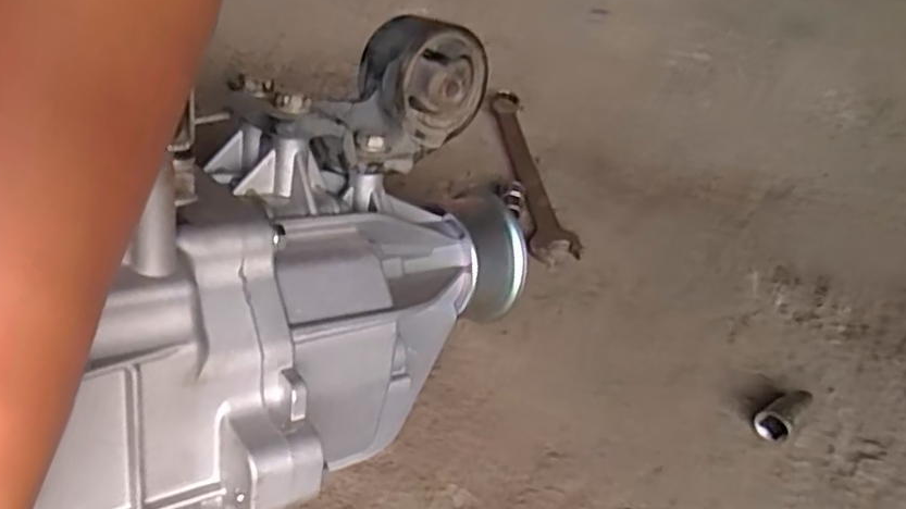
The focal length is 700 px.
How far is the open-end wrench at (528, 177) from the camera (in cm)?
65.0
